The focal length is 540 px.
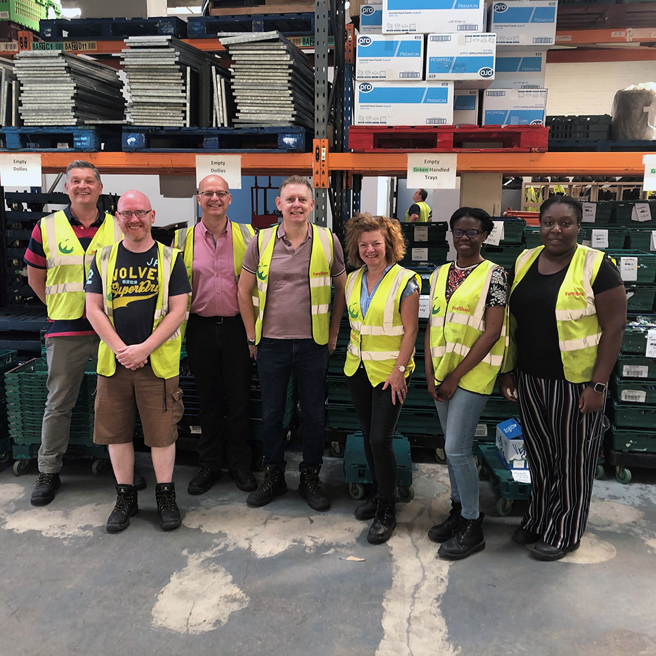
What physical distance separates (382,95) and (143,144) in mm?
1894

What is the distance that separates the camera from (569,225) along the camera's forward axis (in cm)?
273

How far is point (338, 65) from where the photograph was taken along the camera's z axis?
15.6ft

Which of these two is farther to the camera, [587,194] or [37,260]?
[587,194]

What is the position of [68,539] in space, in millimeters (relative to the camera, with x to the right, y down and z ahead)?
(-1560, 1272, 3260)

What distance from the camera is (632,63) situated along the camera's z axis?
496 inches

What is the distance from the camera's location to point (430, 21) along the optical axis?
3771 mm

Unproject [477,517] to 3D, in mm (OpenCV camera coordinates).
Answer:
(851, 1079, 3092)

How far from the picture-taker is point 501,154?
13.1 ft

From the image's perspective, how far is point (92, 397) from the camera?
13.3ft

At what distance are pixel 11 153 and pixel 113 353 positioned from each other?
2.33 metres

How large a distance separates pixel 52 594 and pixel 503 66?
14.7ft

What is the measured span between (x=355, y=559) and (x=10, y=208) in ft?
16.2

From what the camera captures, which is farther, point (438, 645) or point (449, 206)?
point (449, 206)

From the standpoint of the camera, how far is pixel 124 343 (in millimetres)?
3230

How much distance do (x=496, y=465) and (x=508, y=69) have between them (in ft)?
9.51

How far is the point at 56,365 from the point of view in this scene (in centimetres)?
367

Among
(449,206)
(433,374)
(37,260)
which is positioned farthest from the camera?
(449,206)

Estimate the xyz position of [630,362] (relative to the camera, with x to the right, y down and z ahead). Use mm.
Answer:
(2199, 251, 3947)

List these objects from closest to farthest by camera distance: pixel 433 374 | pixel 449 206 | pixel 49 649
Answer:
1. pixel 49 649
2. pixel 433 374
3. pixel 449 206

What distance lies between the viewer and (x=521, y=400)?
308 centimetres

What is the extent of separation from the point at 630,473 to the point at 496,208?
2530mm

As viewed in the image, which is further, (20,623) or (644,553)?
(644,553)
